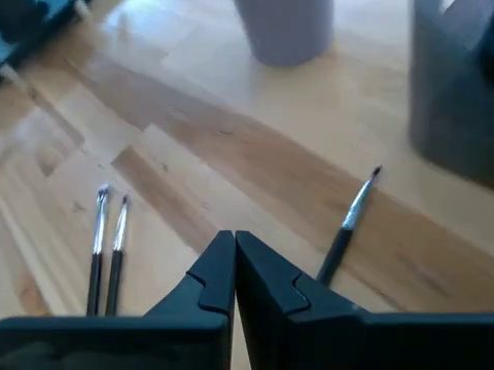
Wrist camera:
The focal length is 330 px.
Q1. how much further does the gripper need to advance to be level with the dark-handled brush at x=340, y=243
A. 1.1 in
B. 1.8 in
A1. B. 1.8 in

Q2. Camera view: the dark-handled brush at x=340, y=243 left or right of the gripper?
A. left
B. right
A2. B. right

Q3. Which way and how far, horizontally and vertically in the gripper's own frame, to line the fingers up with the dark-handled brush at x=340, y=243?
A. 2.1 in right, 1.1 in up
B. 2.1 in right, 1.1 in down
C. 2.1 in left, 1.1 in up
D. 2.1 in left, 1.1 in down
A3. B. 2.1 in right, 1.1 in down

